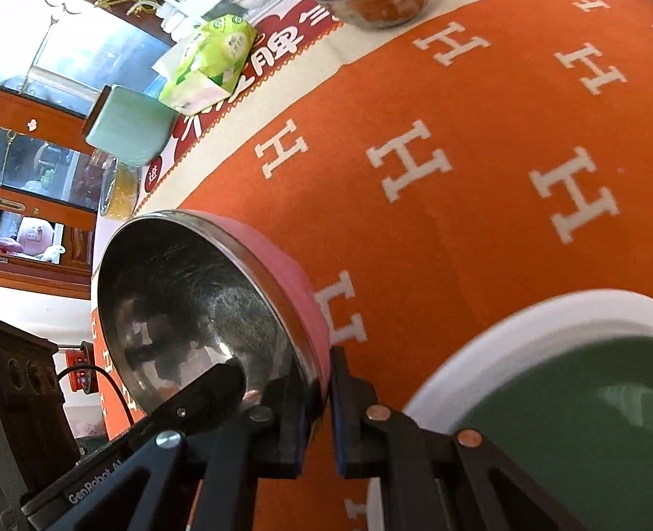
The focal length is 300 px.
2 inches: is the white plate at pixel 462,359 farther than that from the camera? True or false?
True.

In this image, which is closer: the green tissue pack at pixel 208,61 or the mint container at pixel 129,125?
The green tissue pack.

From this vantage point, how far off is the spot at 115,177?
14.8 inches.

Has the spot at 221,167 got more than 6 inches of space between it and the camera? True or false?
True.

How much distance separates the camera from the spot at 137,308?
5.3 inches.

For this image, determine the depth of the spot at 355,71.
8.5 inches.

